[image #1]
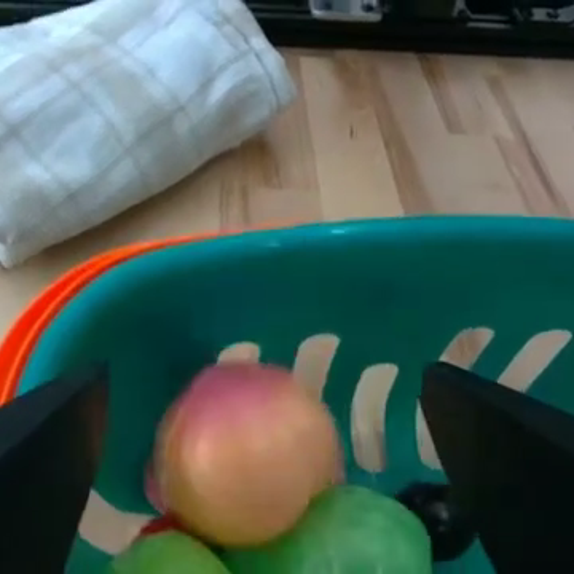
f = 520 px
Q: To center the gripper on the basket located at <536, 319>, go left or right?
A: right
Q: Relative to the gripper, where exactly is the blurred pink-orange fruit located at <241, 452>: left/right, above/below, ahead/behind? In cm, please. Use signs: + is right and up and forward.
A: [-0.5, -3.2, +1.9]
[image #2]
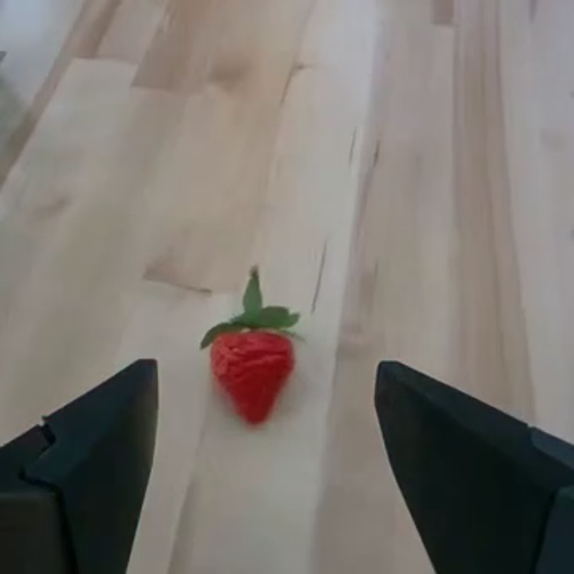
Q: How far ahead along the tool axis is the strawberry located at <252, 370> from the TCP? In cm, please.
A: 7.2
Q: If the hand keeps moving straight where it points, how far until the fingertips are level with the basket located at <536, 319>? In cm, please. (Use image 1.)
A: 5.7
